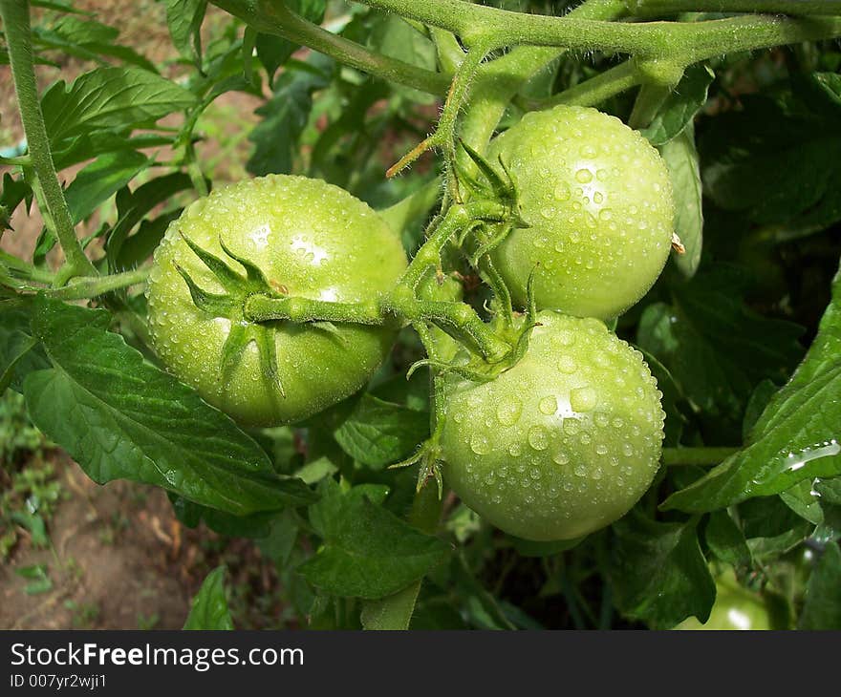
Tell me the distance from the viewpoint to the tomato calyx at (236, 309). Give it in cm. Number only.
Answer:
30.7
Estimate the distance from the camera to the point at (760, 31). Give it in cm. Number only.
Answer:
33.3
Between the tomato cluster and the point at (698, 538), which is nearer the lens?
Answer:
tomato cluster
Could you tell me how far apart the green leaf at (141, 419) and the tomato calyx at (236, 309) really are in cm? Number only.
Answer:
3.7
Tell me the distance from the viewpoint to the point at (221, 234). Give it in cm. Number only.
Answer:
32.1
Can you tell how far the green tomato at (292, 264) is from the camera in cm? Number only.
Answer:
31.8
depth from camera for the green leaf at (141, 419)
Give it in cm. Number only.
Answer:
31.6
